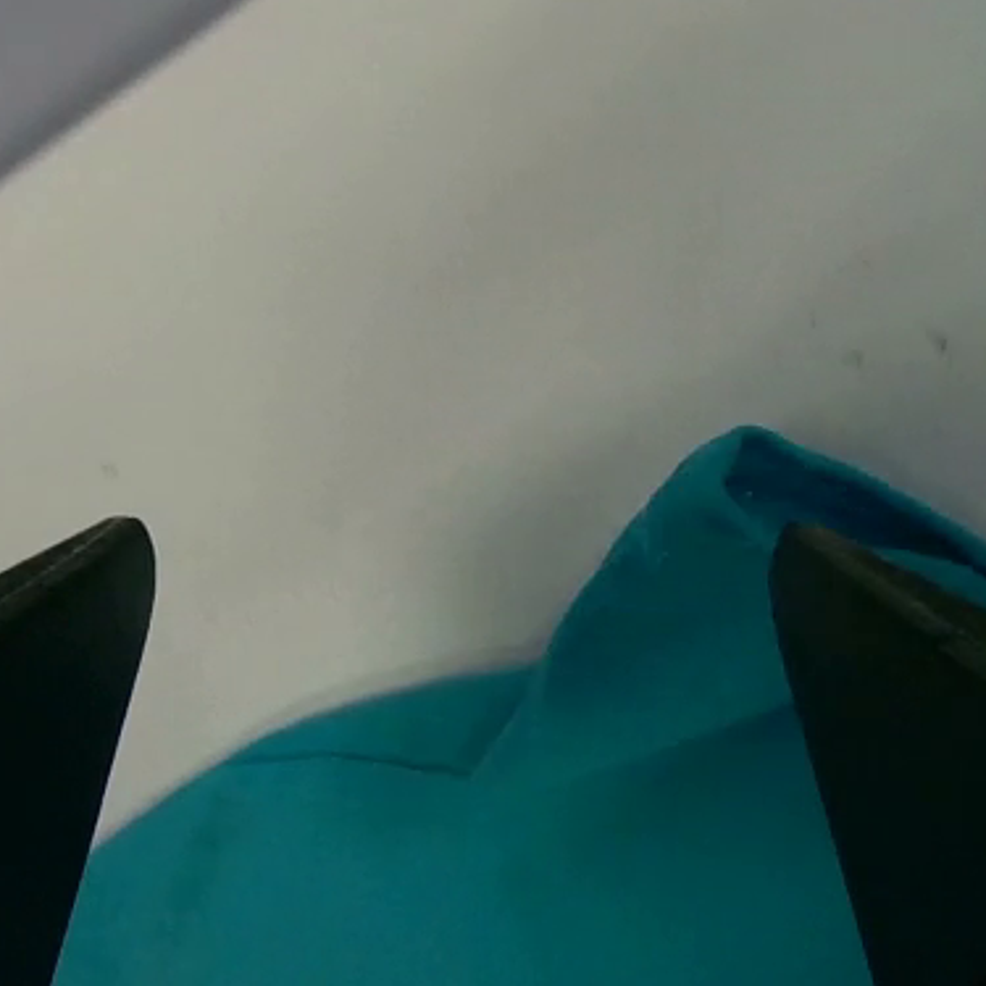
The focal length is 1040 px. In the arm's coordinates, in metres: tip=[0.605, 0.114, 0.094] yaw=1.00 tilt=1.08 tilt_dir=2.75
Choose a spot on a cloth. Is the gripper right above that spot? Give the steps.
Cloth: pixel (582, 837)
Spot straight below the gripper: (565, 552)
Gap right in the image ≈ 0.003 m
Gap up in the image ≈ -0.059 m
Image right, in the arm's axes = (cos(yaw), sin(yaw)) = (cos(1.00), sin(1.00)) = (0.540, 0.841)
Image up, in the arm's axes = (-sin(yaw), cos(yaw)) = (-0.841, 0.540)
Move = gap right × image right + gap up × image up = 0.003 × (0.540, 0.841) + (-0.059) × (-0.841, 0.540) = (0.051, -0.029) m
Target = tip + move = (0.605, 0.114) + (0.051, -0.029) = (0.656, 0.085) m
Length of the move = √(0.051² + (-0.029)²) = 0.059 m
Lined up (within 0.02 m)? 0.059 ≥ 0.02, so no
